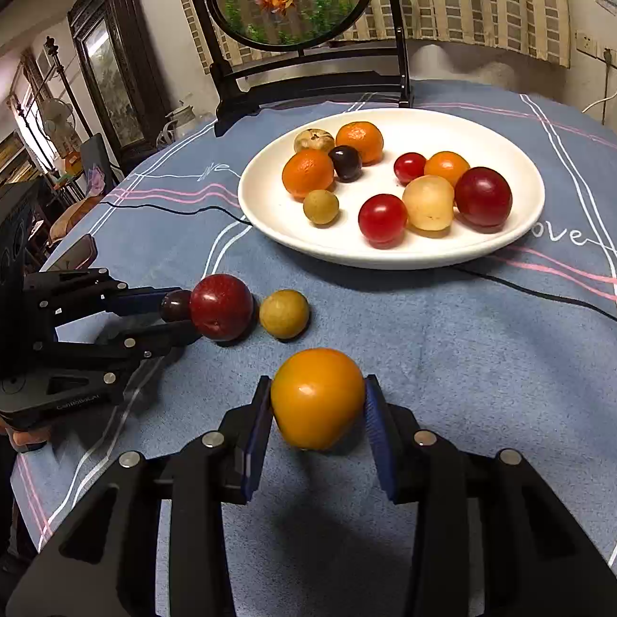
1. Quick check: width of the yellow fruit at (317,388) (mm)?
Approx. 34 mm.
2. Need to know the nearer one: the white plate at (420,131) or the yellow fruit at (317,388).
The yellow fruit.
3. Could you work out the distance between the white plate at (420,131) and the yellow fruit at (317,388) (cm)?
Approx. 29.9 cm.
